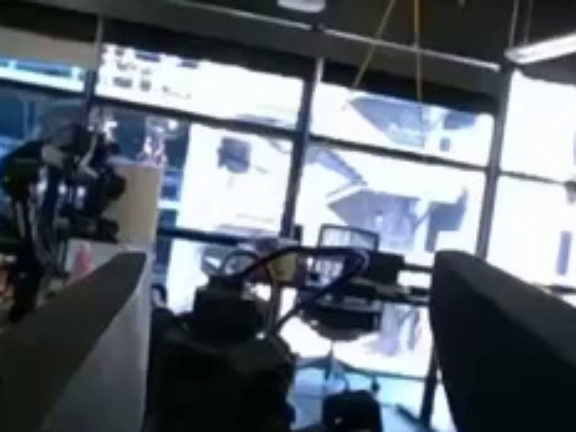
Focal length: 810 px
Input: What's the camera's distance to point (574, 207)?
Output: 203.5 in.
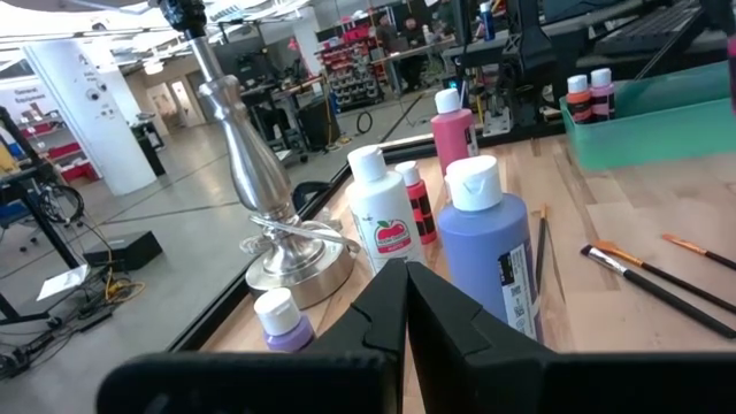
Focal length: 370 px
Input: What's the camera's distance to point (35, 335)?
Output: 86.6 in.
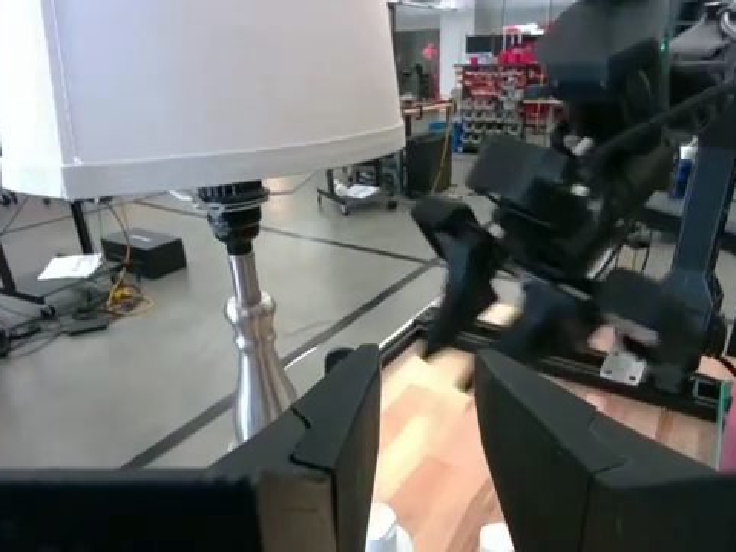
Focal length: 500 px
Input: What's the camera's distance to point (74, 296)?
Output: 116.3 in.
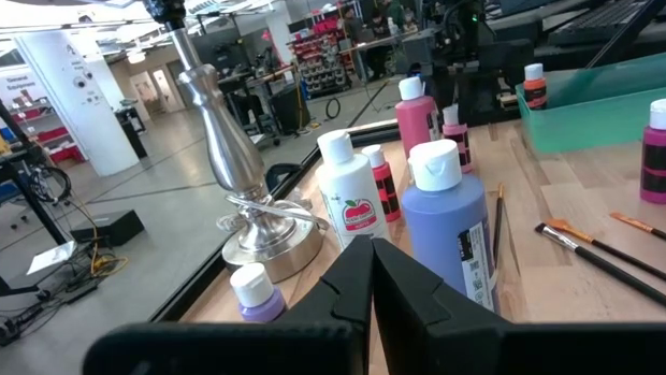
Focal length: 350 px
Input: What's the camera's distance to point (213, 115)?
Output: 14.8 in.
